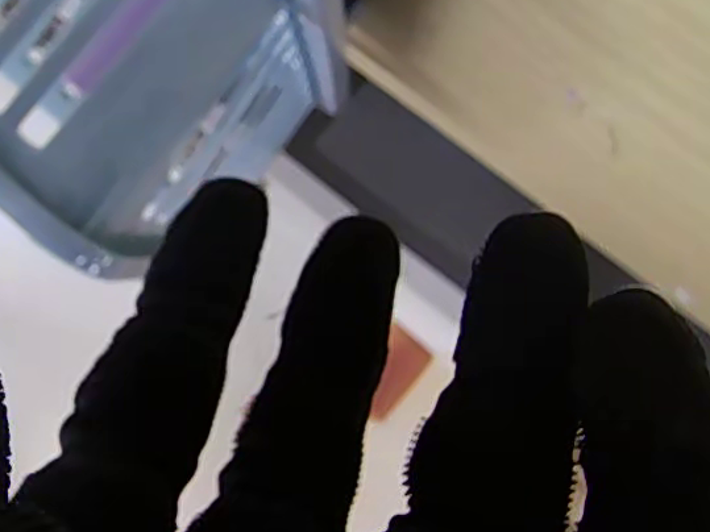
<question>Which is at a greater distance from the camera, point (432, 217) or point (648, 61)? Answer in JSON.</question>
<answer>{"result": "point (432, 217)"}</answer>
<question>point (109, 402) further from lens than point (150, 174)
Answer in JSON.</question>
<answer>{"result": false}</answer>
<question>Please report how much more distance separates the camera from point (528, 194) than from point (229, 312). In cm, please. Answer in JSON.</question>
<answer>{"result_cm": 45.8}</answer>
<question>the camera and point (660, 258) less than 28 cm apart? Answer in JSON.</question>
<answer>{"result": false}</answer>
